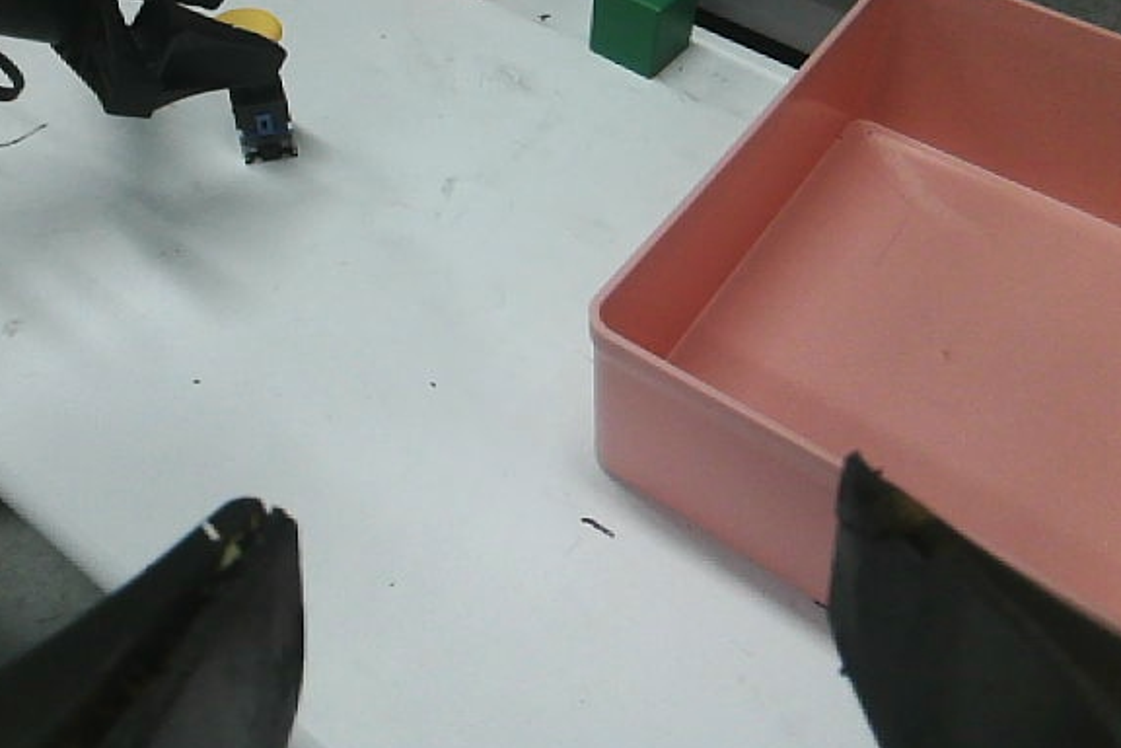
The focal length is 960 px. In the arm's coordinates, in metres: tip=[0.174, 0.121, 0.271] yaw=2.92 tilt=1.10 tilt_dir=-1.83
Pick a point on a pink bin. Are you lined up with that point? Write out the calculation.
Pink bin: pixel (917, 273)
Spot straight below the gripper: below the picture
Offset right in the picture ≈ 0.206 m
Offset up in the picture ≈ 0.296 m
Picture right, in the arm's axes = (cos(yaw), sin(yaw)) = (cos(2.92), sin(2.92)) = (-0.976, 0.220)
Picture up, in the arm's axes = (-sin(yaw), cos(yaw)) = (-0.220, -0.976)
Move = offset right * picture right + offset up * picture up = 0.206 * (-0.976, 0.220) + 0.296 * (-0.220, -0.976) = (-0.266, -0.244) m
Target = tip + move = (0.174, 0.121) + (-0.266, -0.244) = (-0.092, -0.123) m
Distance to move = sqrt((-0.266)^2 + (-0.244)^2) = 0.361 m
Lined up (within 0.02 m)? 0.361 >= 0.02, so no
